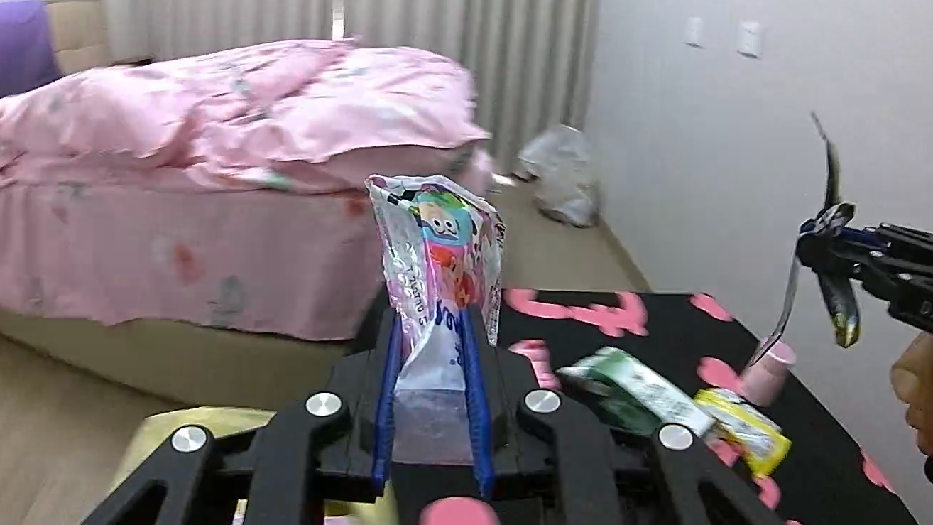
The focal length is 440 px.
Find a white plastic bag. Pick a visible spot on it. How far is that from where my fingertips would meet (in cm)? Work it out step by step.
Where the fingertips would meet: at (427, 330), depth ≈ 13.1 cm
White plastic bag: at (557, 155), depth ≈ 194.4 cm
Forward = object depth - fingertip depth = 194.4 - 13.1 = 181.3 cm
Right of the fingertips ≈ 59.8 cm
Down from the fingertips ≈ -31.8 cm
Total distance = sqrt(forward^2 + right^2 + down^2) = sqrt(181.3^2 + 59.8^2 + (-31.8)^2) = 193.5 cm
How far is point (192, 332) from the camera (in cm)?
71.2
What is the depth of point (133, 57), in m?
2.154
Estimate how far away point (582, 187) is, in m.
1.928
